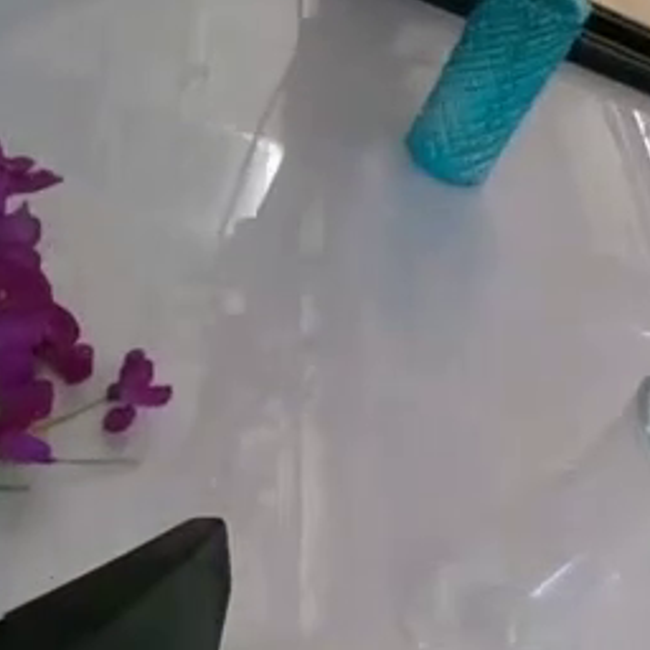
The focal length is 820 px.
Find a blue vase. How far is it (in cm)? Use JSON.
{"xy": [524, 24], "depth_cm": 41.4}
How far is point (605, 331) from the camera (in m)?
0.476
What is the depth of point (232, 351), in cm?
35.7
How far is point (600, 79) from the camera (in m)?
0.649
